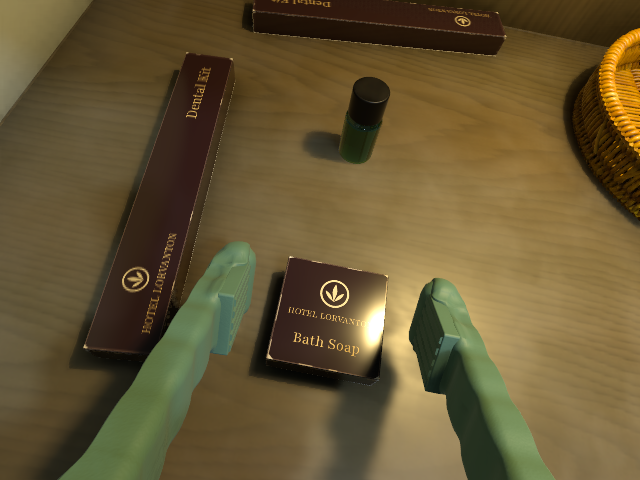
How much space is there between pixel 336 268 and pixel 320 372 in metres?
0.052

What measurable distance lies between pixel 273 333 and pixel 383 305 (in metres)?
0.056

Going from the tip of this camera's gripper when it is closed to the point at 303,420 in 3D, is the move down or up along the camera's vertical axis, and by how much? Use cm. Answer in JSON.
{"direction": "down", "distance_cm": 6.0}

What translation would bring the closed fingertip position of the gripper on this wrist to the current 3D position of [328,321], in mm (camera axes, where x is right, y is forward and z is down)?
(-2, 18, 15)

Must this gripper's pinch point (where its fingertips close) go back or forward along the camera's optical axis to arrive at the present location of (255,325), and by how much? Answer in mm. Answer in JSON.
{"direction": "forward", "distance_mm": 31}

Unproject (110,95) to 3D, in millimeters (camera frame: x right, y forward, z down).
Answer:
(-140, 268, -97)

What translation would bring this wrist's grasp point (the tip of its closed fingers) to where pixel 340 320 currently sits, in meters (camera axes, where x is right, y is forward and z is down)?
(0.004, 0.019, 0.014)

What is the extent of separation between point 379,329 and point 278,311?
50 mm

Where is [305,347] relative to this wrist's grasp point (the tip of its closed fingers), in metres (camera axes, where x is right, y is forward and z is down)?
(-0.013, 0.011, 0.026)

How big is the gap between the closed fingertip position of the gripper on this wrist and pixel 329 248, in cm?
6.0

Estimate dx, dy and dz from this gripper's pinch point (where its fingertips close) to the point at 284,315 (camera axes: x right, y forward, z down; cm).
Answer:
(-2.3, 1.7, 1.2)

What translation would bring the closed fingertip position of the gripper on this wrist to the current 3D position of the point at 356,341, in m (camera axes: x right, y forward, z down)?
(0.011, 0.015, 0.024)

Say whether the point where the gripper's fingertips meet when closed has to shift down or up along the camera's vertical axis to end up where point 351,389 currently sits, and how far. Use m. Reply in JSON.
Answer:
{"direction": "down", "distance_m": 0.049}

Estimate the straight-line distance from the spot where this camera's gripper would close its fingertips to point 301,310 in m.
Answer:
0.026

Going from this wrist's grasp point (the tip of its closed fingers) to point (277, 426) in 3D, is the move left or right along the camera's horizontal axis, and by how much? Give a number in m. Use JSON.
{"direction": "left", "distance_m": 0.026}

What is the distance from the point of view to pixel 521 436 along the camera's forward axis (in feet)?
0.329

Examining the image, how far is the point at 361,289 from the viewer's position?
203 millimetres

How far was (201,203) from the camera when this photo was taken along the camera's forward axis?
228 millimetres

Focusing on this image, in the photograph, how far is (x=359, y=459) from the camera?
0.182 metres

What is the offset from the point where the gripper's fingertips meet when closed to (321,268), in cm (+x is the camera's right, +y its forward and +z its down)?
(-0.6, 3.1, -1.0)
